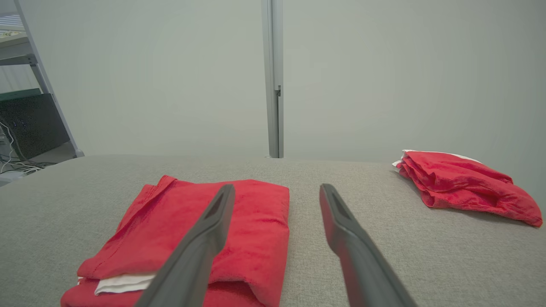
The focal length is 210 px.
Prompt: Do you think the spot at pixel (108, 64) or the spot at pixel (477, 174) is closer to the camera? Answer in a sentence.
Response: Of the spot at pixel (108, 64) and the spot at pixel (477, 174), nearest the camera position is the spot at pixel (477, 174).

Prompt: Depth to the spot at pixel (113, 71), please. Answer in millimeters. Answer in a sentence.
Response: The camera is separated from the spot at pixel (113, 71) by 808 millimetres.

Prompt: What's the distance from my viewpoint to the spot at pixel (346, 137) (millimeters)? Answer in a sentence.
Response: Relative to the camera, the spot at pixel (346, 137) sits at a depth of 724 millimetres.

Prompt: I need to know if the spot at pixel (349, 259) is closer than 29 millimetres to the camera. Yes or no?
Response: No

